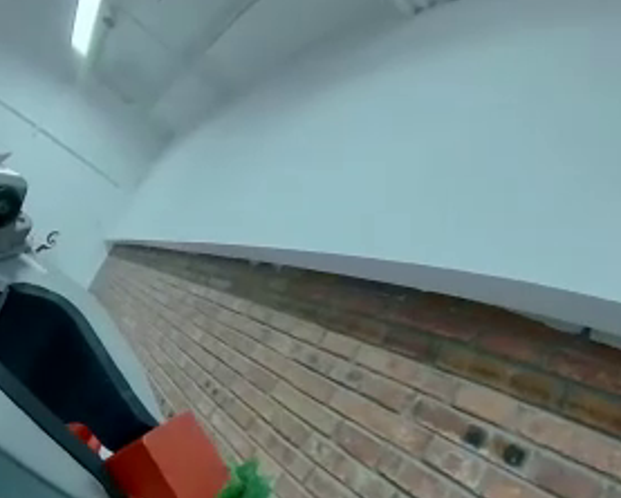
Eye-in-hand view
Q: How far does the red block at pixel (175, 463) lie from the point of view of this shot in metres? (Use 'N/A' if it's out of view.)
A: 0.09 m.
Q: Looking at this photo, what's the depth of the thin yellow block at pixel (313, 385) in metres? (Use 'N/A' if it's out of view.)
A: N/A
